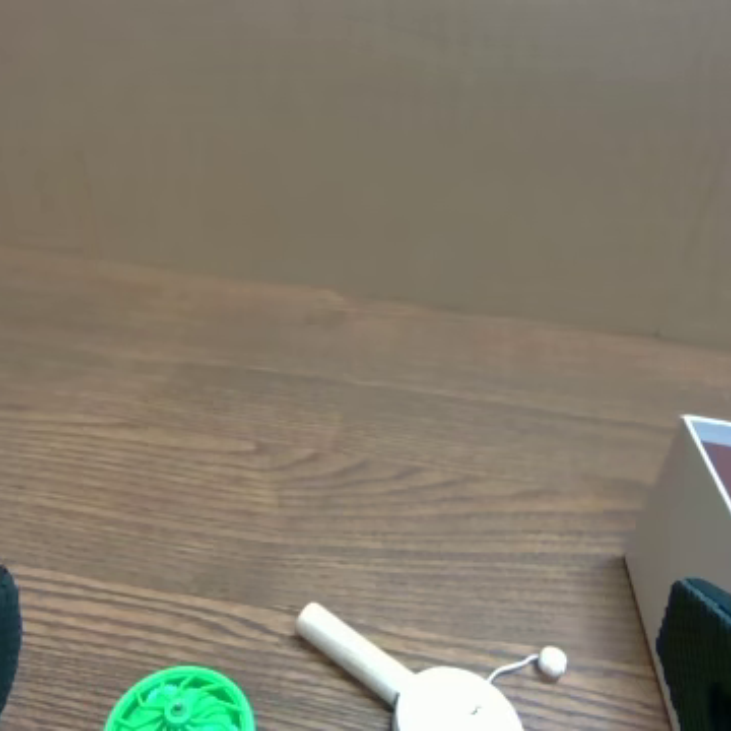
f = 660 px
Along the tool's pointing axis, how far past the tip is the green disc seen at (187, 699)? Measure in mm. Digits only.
88
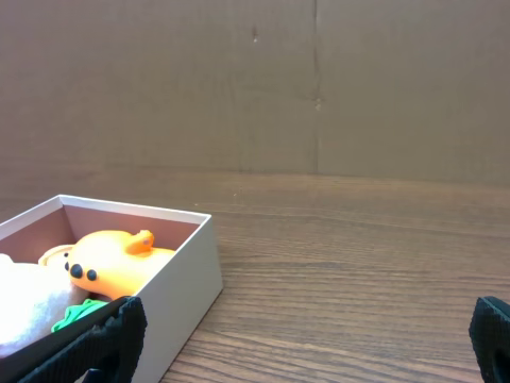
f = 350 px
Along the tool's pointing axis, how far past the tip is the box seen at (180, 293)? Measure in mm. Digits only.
154
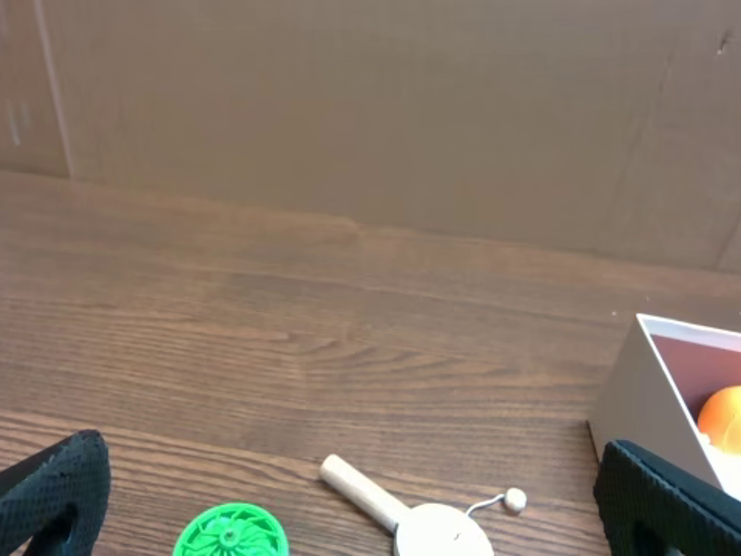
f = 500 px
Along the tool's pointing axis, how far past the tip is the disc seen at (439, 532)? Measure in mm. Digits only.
103
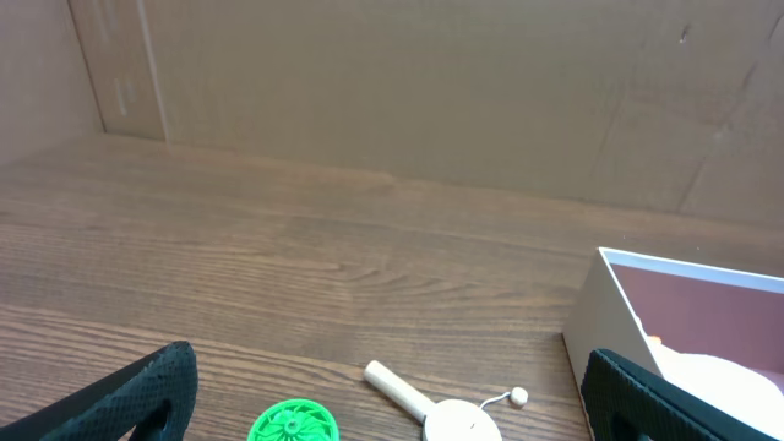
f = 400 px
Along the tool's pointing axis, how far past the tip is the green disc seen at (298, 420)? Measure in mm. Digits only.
87
